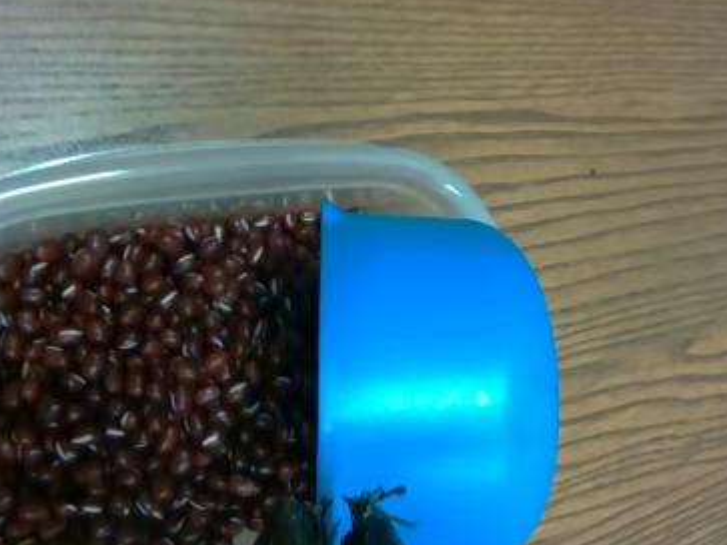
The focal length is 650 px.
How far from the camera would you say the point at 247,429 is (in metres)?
0.174

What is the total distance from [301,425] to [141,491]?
0.151 ft

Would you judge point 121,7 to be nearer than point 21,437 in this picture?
No

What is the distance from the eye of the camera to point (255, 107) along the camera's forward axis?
234 millimetres

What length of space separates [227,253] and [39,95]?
0.273 ft

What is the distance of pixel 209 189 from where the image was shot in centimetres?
15.4

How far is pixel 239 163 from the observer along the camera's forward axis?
15.1 cm

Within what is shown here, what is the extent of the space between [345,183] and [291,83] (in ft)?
0.271

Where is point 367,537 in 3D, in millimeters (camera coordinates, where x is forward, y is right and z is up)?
(77, 0, -32)

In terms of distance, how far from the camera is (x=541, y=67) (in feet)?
0.978

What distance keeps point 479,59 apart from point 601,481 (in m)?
0.199

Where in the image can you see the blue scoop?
(433, 393)

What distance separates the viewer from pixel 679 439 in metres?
0.327

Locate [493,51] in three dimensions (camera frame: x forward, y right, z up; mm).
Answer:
(286, 56, 95)

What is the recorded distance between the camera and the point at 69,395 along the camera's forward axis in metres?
0.156

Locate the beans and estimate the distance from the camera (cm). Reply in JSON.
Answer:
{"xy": [115, 403], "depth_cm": 16.0}

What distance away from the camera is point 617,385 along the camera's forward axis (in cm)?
30.9

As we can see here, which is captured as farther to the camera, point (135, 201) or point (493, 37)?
point (493, 37)
